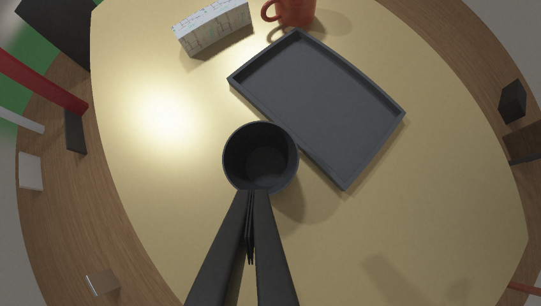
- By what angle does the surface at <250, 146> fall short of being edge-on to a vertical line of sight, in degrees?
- about 22°
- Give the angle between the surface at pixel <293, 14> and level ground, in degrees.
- about 88°
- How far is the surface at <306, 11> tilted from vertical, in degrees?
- about 2°
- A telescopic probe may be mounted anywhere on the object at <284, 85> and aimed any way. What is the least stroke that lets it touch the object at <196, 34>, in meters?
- about 0.088 metres
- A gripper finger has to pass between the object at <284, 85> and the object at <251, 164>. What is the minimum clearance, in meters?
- about 0.013 metres
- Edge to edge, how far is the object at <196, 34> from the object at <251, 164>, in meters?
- about 0.212 metres
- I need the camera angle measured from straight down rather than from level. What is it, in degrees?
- about 13°
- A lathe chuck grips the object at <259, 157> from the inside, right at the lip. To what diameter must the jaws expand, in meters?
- about 0.079 metres
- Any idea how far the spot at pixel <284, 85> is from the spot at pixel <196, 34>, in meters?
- about 0.184 metres
